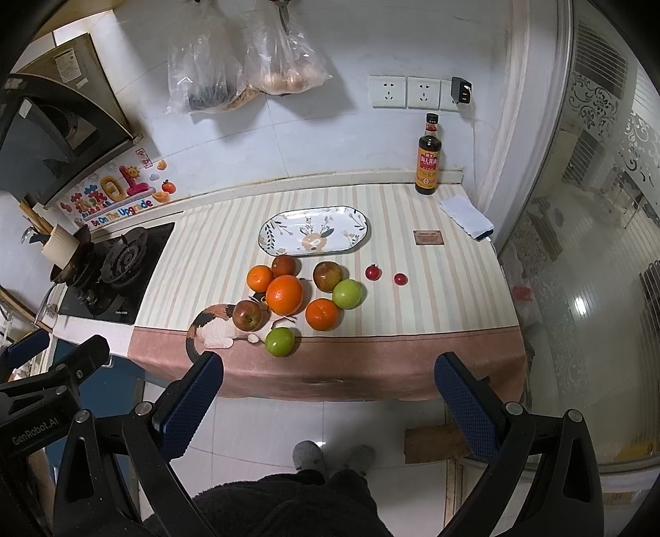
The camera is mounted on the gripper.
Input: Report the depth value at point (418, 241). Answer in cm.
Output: Around 59.5 centimeters.
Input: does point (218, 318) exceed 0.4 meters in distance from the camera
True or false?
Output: True.
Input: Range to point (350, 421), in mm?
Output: Around 1060 millimeters.
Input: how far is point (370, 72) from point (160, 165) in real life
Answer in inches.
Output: Around 27.5 inches.
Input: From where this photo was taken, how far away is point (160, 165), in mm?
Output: Around 650 millimeters.
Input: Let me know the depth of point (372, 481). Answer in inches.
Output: Around 34.7 inches.
